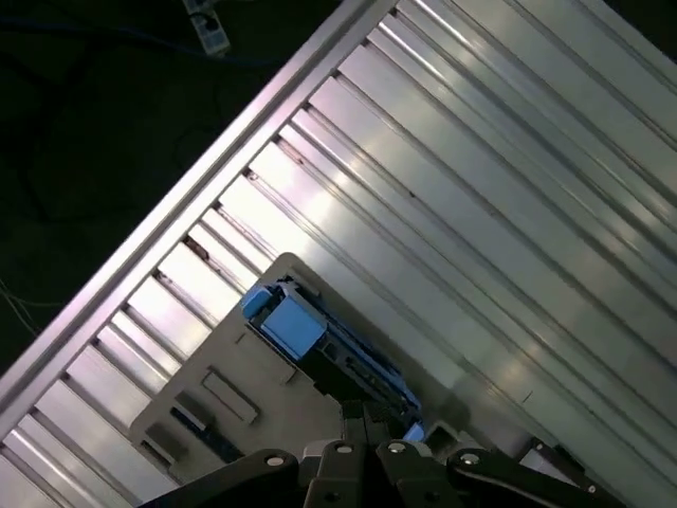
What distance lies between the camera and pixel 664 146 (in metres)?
0.38

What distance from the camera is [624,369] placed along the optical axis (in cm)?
37.3

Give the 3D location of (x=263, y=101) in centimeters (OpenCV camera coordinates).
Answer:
(-6.4, -14.1, 37.5)

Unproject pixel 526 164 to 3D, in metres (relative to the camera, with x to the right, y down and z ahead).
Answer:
(0.173, -0.086, 0.379)

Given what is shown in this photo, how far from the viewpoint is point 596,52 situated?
1.257 feet

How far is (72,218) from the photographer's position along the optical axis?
1.19 metres

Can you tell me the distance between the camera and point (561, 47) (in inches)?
15.15

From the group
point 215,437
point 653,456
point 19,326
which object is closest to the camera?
point 215,437

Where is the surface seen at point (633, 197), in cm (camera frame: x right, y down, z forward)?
(27.1, -5.6, 37.9)

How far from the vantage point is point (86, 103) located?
1.19 m

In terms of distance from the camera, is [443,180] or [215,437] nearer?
[215,437]

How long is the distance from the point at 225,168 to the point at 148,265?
109 mm

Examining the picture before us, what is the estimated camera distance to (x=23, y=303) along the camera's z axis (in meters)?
1.19

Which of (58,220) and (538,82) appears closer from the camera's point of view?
(538,82)

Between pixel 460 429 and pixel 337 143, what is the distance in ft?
0.90

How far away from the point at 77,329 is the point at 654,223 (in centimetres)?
52.7

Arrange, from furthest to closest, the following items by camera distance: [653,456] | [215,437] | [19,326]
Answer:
[19,326], [653,456], [215,437]

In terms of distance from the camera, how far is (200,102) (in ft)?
3.94

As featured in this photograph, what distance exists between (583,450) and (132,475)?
0.40m

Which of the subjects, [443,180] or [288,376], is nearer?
[288,376]

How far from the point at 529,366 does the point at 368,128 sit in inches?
10.10

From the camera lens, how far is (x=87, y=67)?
3.920 ft

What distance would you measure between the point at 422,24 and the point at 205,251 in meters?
0.29
